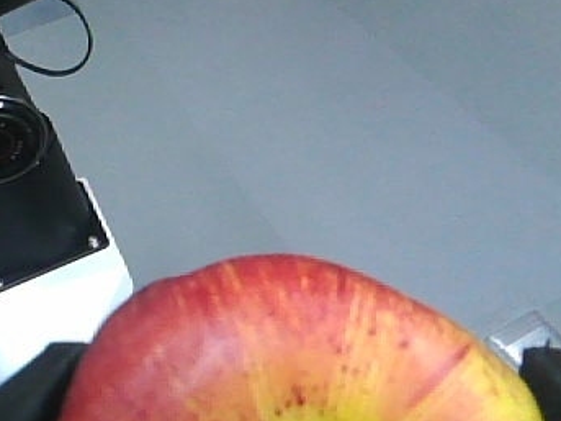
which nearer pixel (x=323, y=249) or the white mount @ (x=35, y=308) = The white mount @ (x=35, y=308)
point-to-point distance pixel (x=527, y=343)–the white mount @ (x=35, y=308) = 1.05m
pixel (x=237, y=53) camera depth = 2.13m
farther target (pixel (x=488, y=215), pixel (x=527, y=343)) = Pixel (x=488, y=215)
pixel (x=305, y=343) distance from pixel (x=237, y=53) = 2.08m
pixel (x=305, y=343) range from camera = 0.10m
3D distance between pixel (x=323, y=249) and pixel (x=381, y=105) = 0.47m
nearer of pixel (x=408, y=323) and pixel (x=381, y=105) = Pixel (x=408, y=323)
